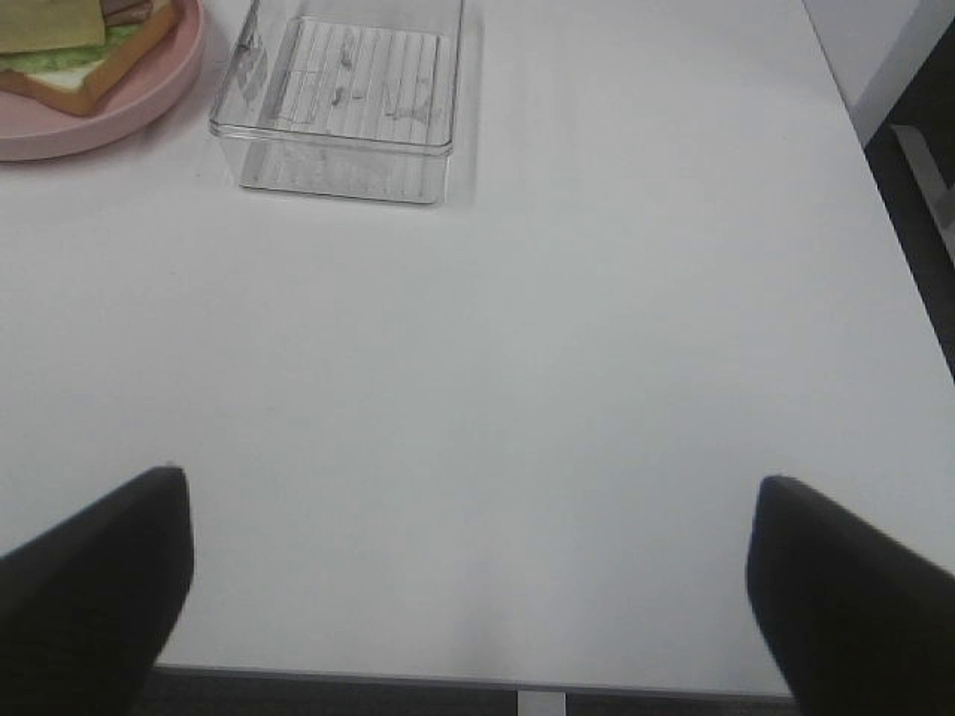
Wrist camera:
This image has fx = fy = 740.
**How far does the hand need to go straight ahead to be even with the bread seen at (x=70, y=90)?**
36 cm in the pointing direction.

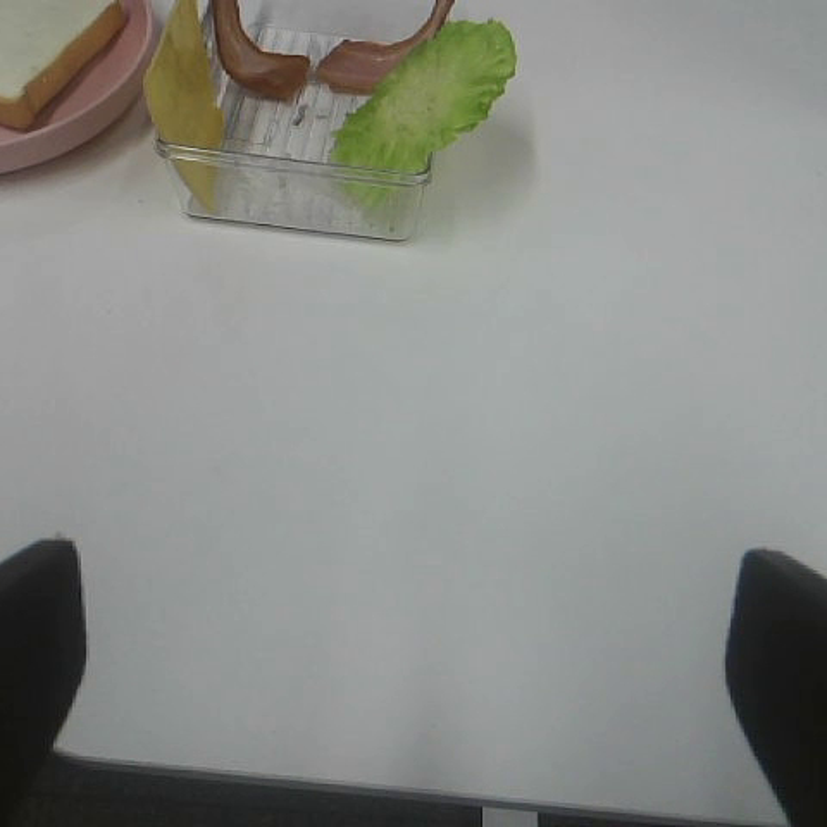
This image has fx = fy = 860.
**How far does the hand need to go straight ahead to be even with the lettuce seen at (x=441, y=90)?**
35 cm in the pointing direction.

